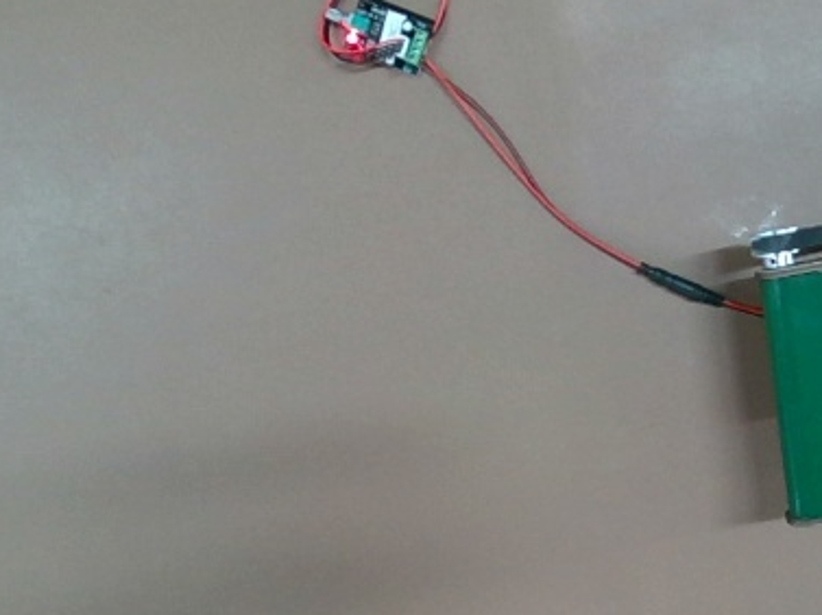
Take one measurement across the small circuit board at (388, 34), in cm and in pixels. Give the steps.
Actual size ~ 5.7 cm
Opposite edges: (341, 15), (426, 49)
Size in pixels = sqrt((426 - 341)**2 + (49 - 15)**2) = 92 px
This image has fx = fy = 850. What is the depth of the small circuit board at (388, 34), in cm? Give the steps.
Depth = focal length * actual size / size in pixels = 850 * 5.7 / 92 = 52.7 cm
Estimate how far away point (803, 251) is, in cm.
49.2
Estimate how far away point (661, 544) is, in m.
0.59
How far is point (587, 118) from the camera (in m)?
0.54
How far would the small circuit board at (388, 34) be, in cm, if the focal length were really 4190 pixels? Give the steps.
Depth = focal length * actual size / size in pixels = 4190 * 5.7 / 92 = 259.6 cm
